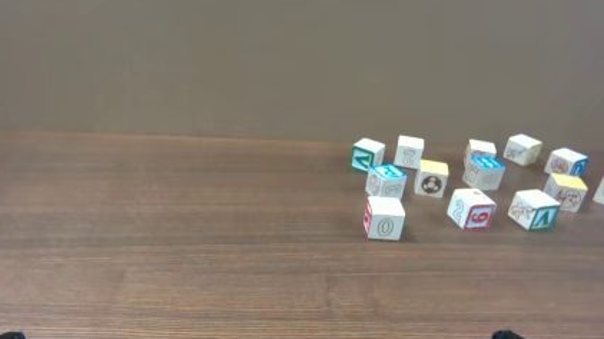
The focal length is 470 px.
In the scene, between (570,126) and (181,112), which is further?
(570,126)

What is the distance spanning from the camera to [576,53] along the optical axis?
2.062 feet

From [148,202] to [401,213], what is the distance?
0.807ft

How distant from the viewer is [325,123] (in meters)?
0.634

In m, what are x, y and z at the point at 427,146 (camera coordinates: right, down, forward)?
(0.170, -0.031, 0.657)

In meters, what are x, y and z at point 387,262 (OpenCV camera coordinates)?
(0.074, 0.082, 0.412)

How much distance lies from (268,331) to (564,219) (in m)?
0.360

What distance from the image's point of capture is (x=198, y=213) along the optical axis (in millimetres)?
447

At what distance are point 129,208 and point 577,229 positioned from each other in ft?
1.491

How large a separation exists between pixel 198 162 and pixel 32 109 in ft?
0.781

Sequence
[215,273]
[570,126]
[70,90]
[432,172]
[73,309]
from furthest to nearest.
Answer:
[570,126]
[70,90]
[432,172]
[215,273]
[73,309]

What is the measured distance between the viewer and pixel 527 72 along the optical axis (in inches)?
24.89

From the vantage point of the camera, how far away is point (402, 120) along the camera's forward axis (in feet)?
2.116

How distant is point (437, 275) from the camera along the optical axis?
0.403 meters

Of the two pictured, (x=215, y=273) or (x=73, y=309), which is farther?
(x=215, y=273)

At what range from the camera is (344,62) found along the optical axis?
0.597 m

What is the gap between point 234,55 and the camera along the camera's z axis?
0.575m

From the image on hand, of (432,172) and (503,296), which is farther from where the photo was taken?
(432,172)

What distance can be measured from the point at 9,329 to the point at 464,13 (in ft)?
1.879

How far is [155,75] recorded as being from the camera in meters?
0.575

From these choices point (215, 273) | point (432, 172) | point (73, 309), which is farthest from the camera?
point (432, 172)

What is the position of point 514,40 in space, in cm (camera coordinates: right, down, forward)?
(26.3, -16.0, 61.0)

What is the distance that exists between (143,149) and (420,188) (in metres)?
0.331
